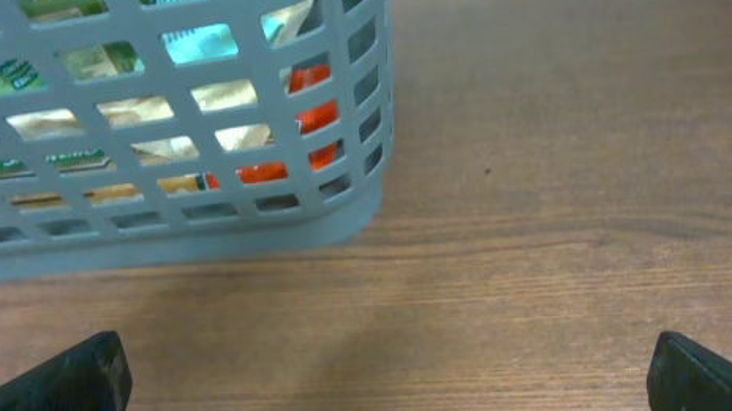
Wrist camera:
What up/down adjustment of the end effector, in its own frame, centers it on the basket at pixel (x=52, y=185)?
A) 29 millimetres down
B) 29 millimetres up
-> A
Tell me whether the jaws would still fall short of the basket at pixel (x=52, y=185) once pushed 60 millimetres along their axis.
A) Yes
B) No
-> A
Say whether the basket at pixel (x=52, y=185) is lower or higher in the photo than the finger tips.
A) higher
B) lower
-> A
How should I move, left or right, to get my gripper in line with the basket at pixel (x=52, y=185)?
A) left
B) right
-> A
